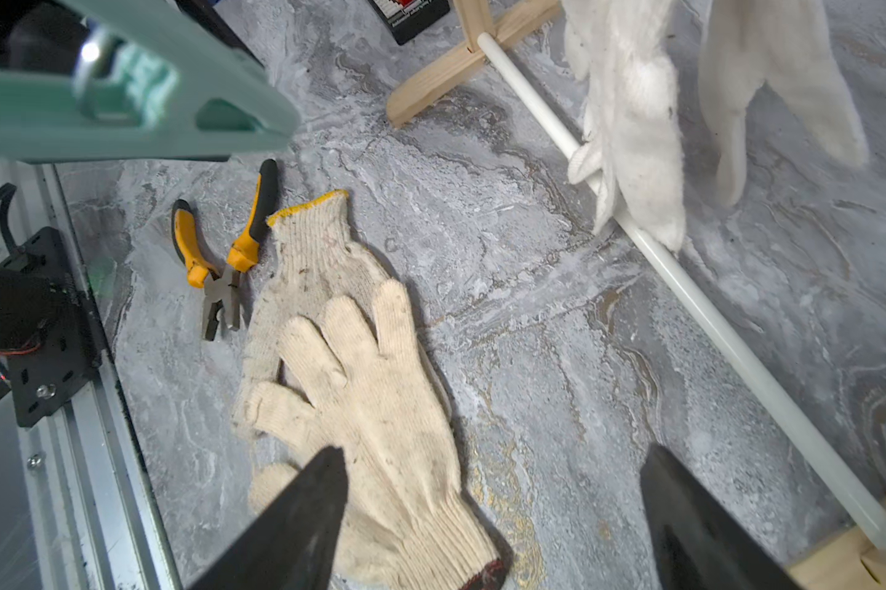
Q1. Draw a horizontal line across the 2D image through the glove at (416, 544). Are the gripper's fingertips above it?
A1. yes

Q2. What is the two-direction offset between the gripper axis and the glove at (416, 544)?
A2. 1.9 inches to the left / 7.2 inches down

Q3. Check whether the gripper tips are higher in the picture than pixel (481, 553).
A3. yes

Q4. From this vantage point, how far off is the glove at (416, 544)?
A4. 10.0 inches

